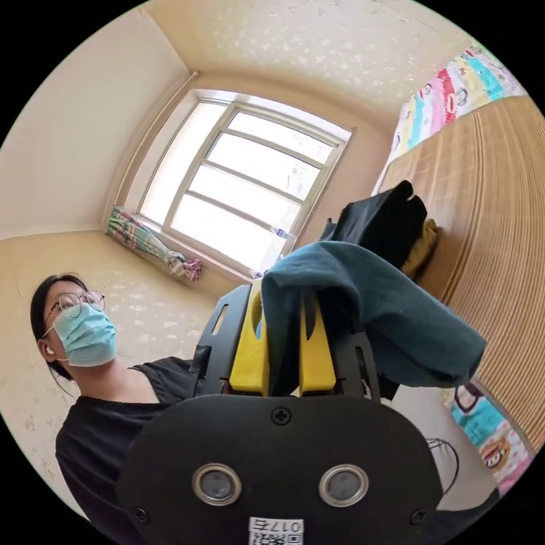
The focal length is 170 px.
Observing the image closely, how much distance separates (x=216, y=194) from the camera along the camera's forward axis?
1.769 meters

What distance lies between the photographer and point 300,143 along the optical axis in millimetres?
1574

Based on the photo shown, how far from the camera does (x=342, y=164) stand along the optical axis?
55.37 inches

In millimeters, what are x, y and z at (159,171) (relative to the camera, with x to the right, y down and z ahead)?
(-1534, -1371, 1854)

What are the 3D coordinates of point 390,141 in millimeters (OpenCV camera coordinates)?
(1158, -1344, 1219)

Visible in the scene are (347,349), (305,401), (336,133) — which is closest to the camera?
(305,401)

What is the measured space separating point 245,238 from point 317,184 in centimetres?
91.2

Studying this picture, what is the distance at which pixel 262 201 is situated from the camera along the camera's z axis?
1.706 m

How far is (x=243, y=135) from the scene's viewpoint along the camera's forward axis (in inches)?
64.43

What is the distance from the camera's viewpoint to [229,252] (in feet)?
5.977

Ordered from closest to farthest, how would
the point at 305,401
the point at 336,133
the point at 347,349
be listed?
1. the point at 305,401
2. the point at 347,349
3. the point at 336,133

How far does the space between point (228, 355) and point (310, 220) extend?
5.317 ft

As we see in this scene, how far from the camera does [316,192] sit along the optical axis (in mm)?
1567

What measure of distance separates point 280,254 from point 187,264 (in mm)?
946

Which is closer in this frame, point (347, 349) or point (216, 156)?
point (347, 349)

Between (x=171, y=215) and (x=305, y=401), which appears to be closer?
(x=305, y=401)

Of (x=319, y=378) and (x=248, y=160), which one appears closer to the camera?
(x=319, y=378)

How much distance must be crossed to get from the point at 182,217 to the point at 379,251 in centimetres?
205.3

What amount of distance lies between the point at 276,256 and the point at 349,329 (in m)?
1.671

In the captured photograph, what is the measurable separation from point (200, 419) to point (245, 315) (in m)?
0.054

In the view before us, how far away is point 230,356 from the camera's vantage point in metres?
0.067

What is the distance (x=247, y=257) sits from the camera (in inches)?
70.89

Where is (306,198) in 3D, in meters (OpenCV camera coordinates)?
(0.327, -0.735, 1.614)
